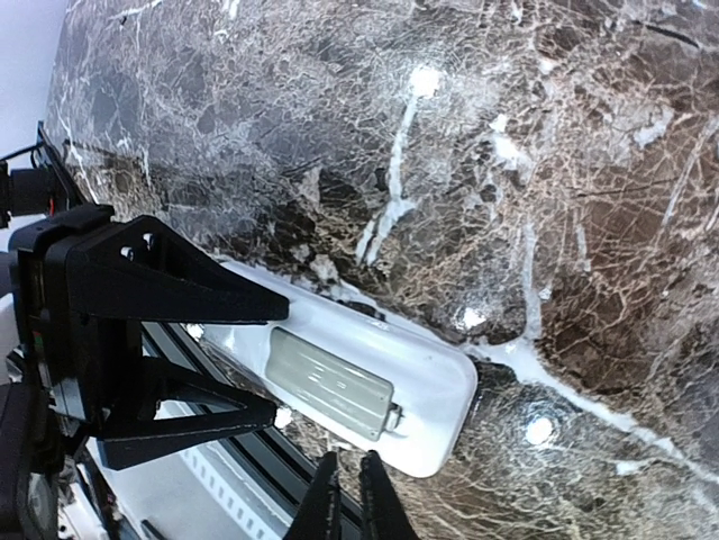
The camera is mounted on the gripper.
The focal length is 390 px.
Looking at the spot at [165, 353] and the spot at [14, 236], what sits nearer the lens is the spot at [14, 236].
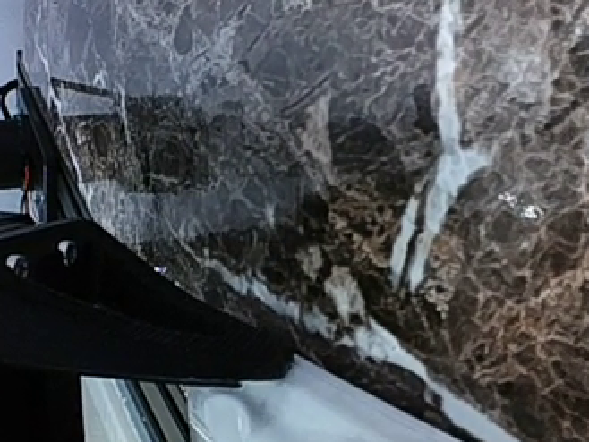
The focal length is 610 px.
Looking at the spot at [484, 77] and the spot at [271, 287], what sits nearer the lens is the spot at [484, 77].
